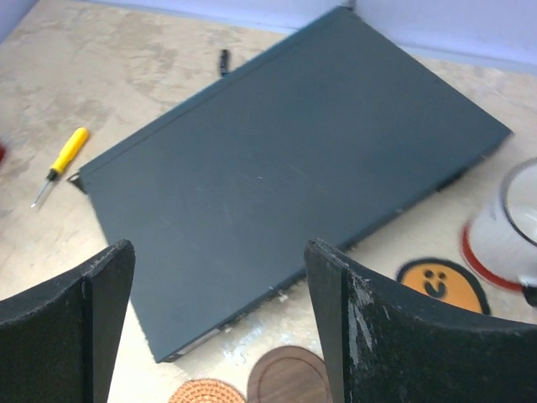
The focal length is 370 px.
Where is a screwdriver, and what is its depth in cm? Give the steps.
Pixel: (79, 136)
Edges: (32, 202), (85, 128)
Apparent size = sqrt((85 - 32)^2 + (202 - 128)^2) = 91 px
True size ≈ 14.2 cm
Distance = focal length * true size / apparent size = 370 * 14.2 / 91 = 57.7 cm
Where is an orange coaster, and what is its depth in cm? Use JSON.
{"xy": [200, 388], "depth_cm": 38.7}
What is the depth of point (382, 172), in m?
0.39
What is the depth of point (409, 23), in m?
0.50
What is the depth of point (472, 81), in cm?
46.0
